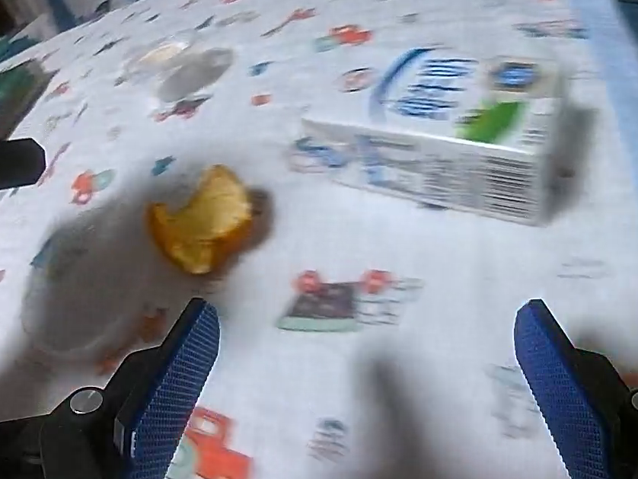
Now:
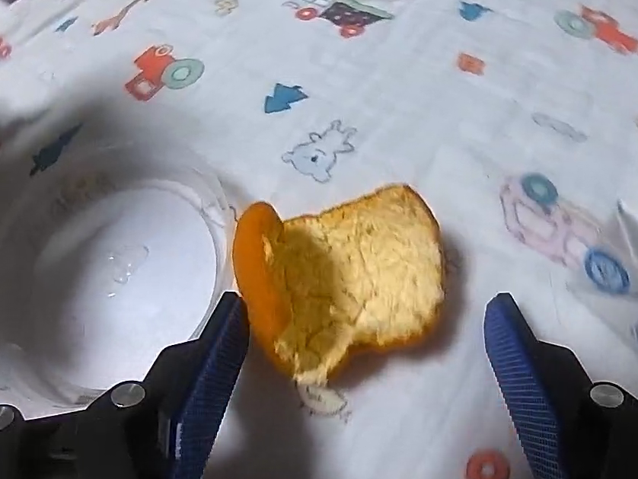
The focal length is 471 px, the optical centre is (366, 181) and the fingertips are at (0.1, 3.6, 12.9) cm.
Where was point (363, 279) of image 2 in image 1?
[214, 219]
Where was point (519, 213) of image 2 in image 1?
[294, 160]
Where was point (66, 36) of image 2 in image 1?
[20, 195]
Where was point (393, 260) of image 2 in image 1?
[224, 204]
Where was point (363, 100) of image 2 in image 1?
[203, 146]
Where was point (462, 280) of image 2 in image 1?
[270, 203]
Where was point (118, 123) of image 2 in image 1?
[76, 222]
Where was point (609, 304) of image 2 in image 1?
[347, 174]
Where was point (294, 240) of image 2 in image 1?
[180, 218]
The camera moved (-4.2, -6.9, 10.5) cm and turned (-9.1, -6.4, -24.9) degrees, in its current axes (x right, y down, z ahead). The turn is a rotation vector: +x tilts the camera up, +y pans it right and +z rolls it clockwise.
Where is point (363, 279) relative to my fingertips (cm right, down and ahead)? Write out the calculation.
In image 1: (214, 219)
Lens distortion: small
With the camera's turn undone = (214, 219) rotated by (9.1, 6.4, 24.9) degrees = (282, 91)
Parallax in y = 91 - 279 = -188 px
Pixels from centre = 91 - 181 = -90 px
Depth = (focal length · move down - pixels from centre · move ahead) / parallax = (471 · (-6.9) - (-90) · 10.5) / (-188) = (-3249.9 - (-945)) / (-188) = -2304.9 / (-188) = 12.3 cm
Right of the camera = (x - centre x) · depth / focal length = (363 - 366) · 12.3 / 471 = -0.1 cm
Down from the camera = (y - centre y) · depth / focal length = (279 - 181) · 12.3 / 471 = 2.6 cm
From the fingertips = (right, down, depth) - fingertips = (-0.1, 2.6, 12.3) - (0.1, 3.6, 12.9) = (-0.2, -1.0, -0.6) cm
Between the fingers? maybe
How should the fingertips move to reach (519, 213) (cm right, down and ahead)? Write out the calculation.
In image 1: (294, 160)
Lens distortion: small
With the camera's turn undone = (294, 160) rotated by (9.1, 6.4, 24.9) degrees = (376, 69)
Parallax in y = 69 - 213 = -144 px
Pixels from centre = 69 - 181 = -112 px
Depth = (focal length · move down - pixels from centre · move ahead) / parallax = (471 · (-6.9) - (-112) · 10.5) / (-144) = (-3249.9 - (-1176)) / (-144) = -2073.9 / (-144) = 14.4 cm
Right of the camera ≈ 4.9 cm
Down from the camera ≈ 1.0 cm
From the fingertips = (right, down, depth) - fingertips = (4.9, 1.0, 14.4) - (0.1, 3.6, 12.9) = (4.8, -2.6, 1.5) cm
Between the fingers? no
